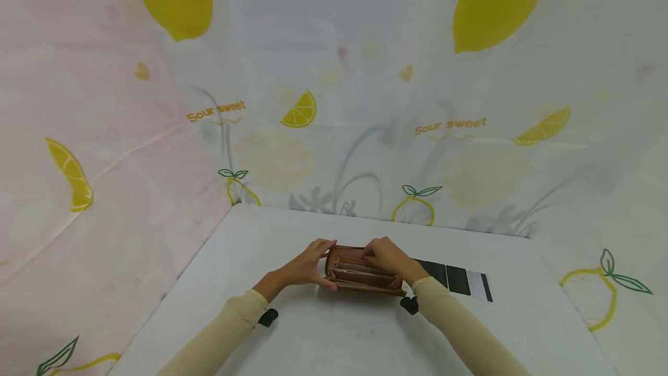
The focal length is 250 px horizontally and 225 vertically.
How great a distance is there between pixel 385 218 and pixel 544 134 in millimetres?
465

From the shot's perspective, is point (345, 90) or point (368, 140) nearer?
point (345, 90)

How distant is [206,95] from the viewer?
59.7 cm

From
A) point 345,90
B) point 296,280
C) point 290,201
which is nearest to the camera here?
point 296,280

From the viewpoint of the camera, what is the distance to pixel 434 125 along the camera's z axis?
587 mm

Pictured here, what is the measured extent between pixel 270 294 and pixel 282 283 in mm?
31

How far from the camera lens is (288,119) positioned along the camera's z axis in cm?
62.6

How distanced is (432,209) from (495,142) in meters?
0.270

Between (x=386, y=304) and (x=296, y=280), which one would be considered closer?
(x=296, y=280)

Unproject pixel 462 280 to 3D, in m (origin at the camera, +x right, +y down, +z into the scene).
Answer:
(0.315, 0.265, 0.632)

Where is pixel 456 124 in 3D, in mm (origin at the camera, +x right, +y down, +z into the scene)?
(271, -164, 576)

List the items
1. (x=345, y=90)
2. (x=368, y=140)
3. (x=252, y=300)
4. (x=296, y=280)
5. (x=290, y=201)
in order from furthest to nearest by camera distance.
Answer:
(x=290, y=201)
(x=368, y=140)
(x=345, y=90)
(x=296, y=280)
(x=252, y=300)

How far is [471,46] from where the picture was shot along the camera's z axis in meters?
0.466

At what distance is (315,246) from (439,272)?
0.350 m

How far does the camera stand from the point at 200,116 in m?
0.634

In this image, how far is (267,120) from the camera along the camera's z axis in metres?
0.633

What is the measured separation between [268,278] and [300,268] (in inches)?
2.68

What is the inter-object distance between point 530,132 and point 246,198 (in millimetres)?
817

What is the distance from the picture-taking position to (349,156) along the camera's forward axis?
67.2 cm

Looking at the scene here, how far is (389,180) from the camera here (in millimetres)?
703

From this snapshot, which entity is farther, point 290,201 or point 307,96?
point 290,201

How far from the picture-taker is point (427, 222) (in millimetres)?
784

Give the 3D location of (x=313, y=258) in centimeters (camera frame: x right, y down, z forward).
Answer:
(-5.8, 16.8, 53.0)
